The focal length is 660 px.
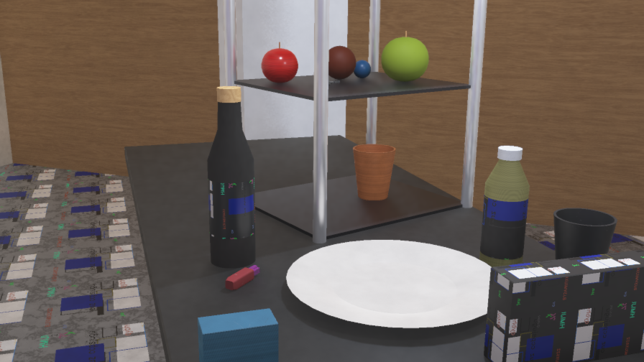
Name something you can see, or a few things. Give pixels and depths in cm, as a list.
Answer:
- cup (373, 170): 112.6 cm
- bottle (504, 210): 84.3 cm
- ball (341, 62): 110.8 cm

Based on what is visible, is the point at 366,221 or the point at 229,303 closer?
the point at 229,303

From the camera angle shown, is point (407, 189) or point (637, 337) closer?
point (637, 337)

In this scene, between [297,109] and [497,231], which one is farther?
[297,109]

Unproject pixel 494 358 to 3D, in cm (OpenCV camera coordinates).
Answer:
(16.5, 17.0, 63.1)

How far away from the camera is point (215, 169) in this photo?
830mm

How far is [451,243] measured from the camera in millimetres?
960

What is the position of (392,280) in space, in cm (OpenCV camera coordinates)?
(8.7, 12.3, 81.8)

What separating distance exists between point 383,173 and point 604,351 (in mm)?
546

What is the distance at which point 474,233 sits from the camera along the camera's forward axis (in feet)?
3.283

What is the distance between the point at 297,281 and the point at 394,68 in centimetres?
45.3

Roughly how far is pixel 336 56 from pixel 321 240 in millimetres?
334

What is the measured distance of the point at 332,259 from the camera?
2.836ft

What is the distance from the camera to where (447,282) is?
813 mm

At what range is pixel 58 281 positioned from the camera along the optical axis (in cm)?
240.6

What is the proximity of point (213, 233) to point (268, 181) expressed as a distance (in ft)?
1.423

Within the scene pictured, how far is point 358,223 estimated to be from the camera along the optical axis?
102.5 centimetres

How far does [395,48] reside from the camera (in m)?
1.082
